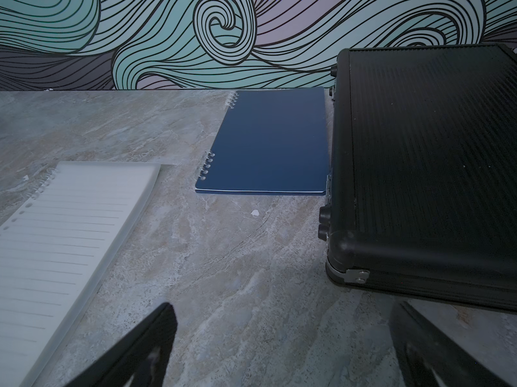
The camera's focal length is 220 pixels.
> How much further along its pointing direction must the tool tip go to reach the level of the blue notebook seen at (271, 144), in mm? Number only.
227
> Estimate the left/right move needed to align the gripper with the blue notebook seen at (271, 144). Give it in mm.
left by 9
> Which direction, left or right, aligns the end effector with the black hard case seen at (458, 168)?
right
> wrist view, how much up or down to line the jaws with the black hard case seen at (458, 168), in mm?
up by 29
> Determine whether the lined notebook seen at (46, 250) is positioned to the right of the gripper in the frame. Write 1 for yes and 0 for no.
0
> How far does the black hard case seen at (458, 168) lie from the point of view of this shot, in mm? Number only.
163
